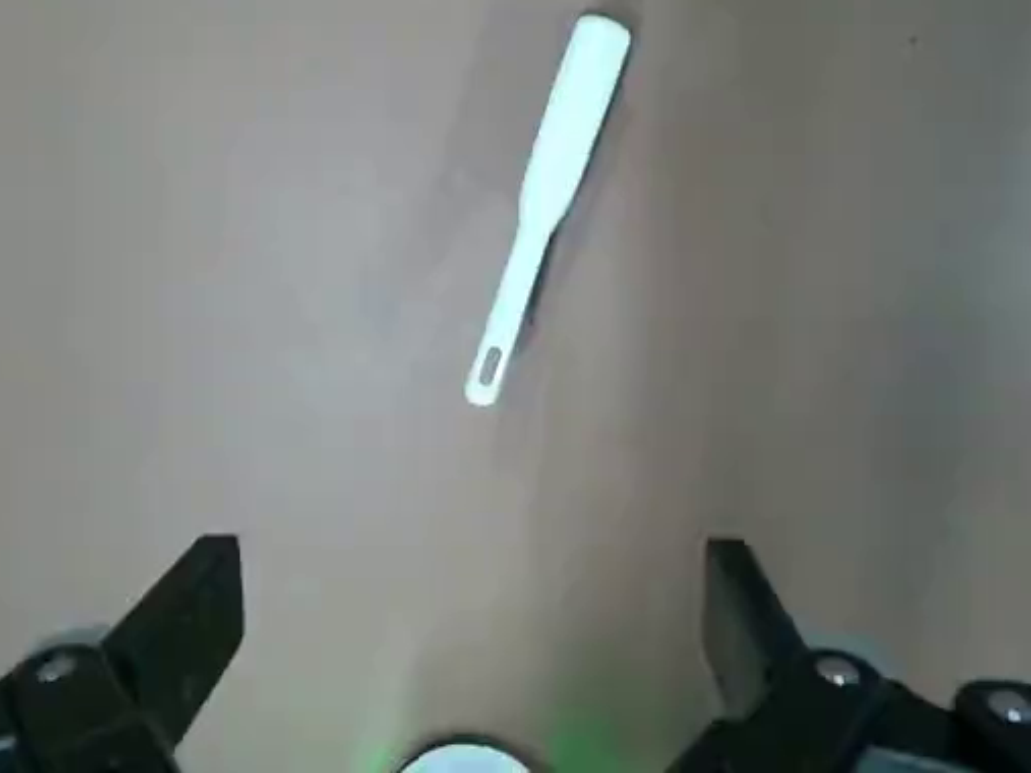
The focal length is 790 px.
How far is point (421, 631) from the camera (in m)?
0.685
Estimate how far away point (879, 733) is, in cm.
8.8
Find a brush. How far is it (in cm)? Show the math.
Pixel: (539, 202)
Opposite edges: (471, 403), (610, 17)
Size in pixels = √((610 − 471)² + (403 − 17)²) = 410 px
Physical size ≈ 27.7 cm
Depth = focal length × physical size ÷ size in pixels = 790 × 27.7 ÷ 410 = 53.4 cm
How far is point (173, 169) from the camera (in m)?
0.599
